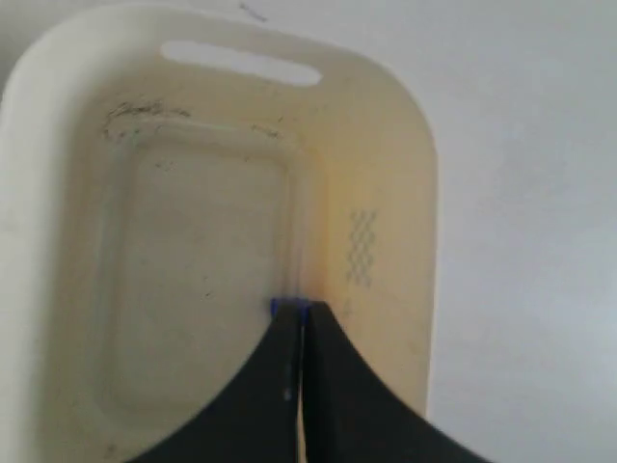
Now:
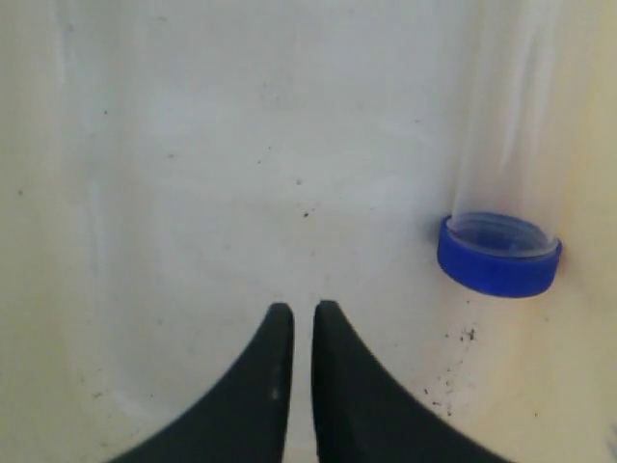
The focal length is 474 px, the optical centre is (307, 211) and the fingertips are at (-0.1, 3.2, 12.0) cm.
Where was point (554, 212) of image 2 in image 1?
[315, 289]
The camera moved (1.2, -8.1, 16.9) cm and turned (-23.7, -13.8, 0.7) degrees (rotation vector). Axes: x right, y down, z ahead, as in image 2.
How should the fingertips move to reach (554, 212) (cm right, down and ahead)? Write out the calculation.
Same point in image 1: (315, 289)
Lens distortion: small
Corrected for the turn = (315, 289) rotated by (23.7, 13.8, -0.7) degrees = (435, 87)
Parallax in y = 87 - 212 = -125 px
Pixels from centre = 87 - 211 = -124 px
Depth = (focal length * move down - pixels from centre * move ahead) / parallax = (474 * (-8.1) - (-124) * 16.9) / (-125) = (-3839.4 - (-2095.6)) / (-125) = -1743.8 / (-125) = 14.0 cm
Right of the camera = (x - centre x) * depth / focal length = (554 - 307) * 14.0 / 474 = 7.3 cm
Down from the camera = (y - centre y) * depth / focal length = (212 - 211) * 14.0 / 474 = 0.0 cm
From the fingertips = (right, down, depth) - fingertips = (7.3, 0.0, 14.0) - (-0.1, 3.2, 12.0) = (7.4, -3.2, 2.0) cm
Would the fingertips close on that exact spot? no
